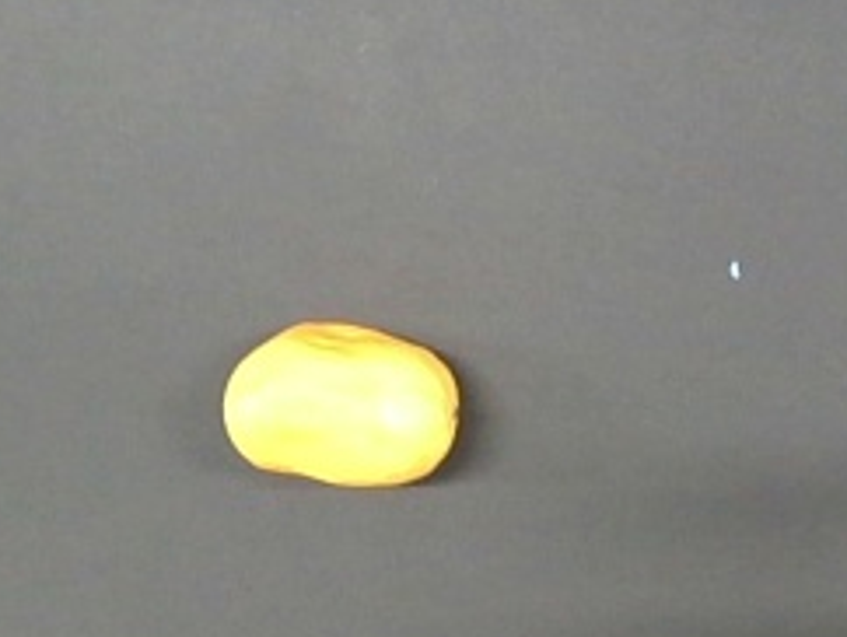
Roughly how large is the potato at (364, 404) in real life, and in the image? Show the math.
True size ~ 9.1 cm
Endpoints: (225, 404), (456, 404)
Size in the image = 456 - 225 = 231 px
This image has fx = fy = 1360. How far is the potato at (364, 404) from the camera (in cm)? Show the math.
Depth = focal length * true size / size in the image = 1360 * 9.1 / 231 = 53.6 cm
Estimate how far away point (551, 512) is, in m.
0.575
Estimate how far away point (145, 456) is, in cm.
57.5
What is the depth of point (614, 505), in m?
0.574
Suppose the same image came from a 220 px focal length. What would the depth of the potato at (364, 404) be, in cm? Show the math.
Depth = focal length * true size / size in the image = 220 * 9.1 / 231 = 8.7 cm
